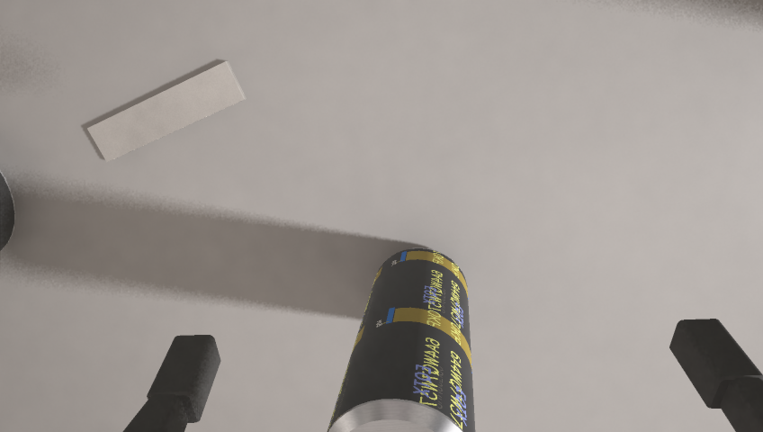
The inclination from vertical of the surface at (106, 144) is 90 deg.
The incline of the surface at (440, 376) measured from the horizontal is 90 deg.
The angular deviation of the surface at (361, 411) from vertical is 44 deg.
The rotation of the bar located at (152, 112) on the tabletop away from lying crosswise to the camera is 23 deg.
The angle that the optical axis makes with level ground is 69 deg.
